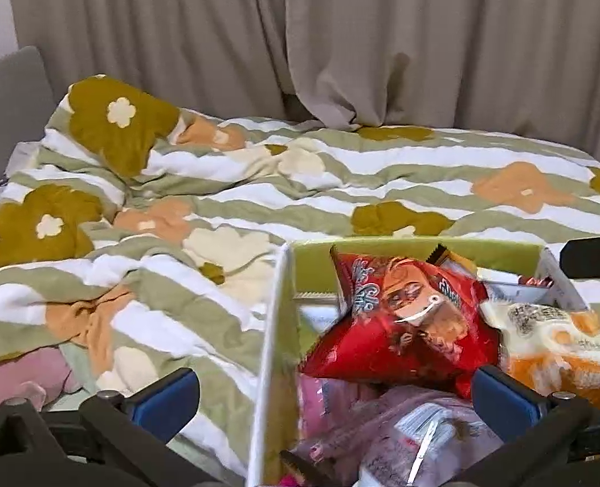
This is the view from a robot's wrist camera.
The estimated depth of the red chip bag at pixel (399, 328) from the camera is 0.223 m.
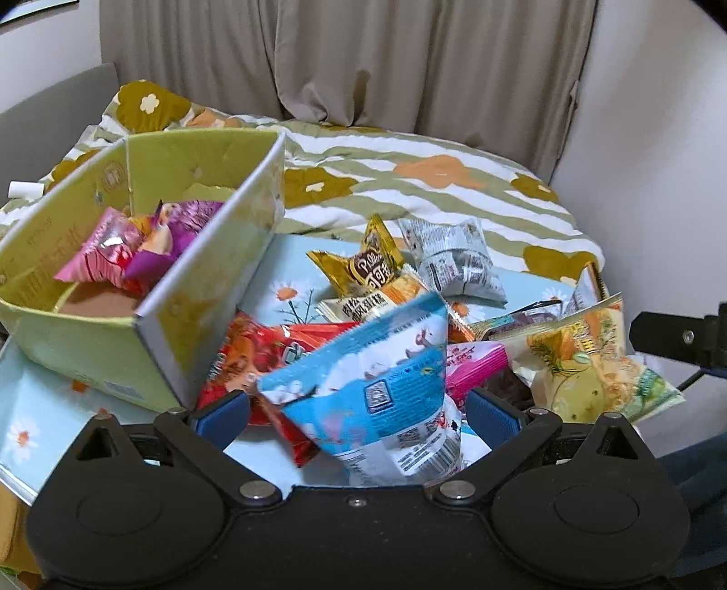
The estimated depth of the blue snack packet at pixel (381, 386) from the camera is 0.148 m.
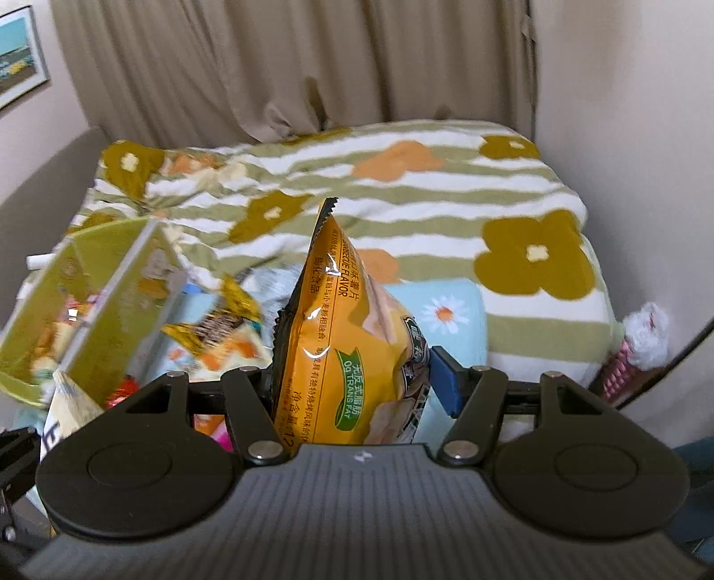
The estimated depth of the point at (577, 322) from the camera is 0.497 m.
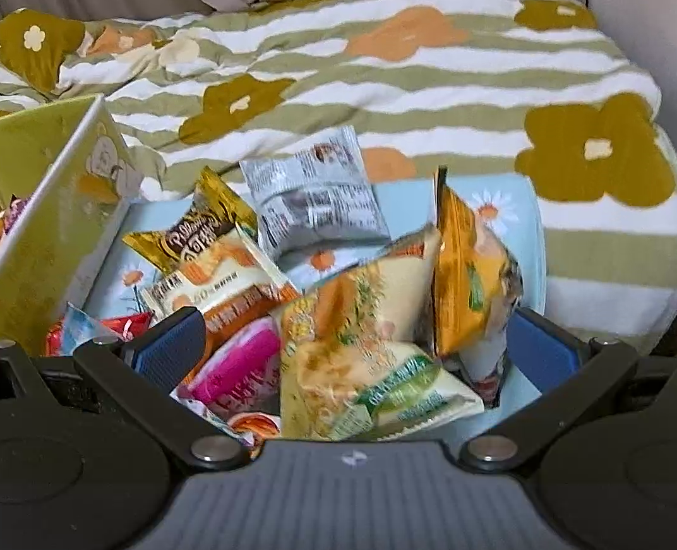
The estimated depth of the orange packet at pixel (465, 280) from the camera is 0.251 m.
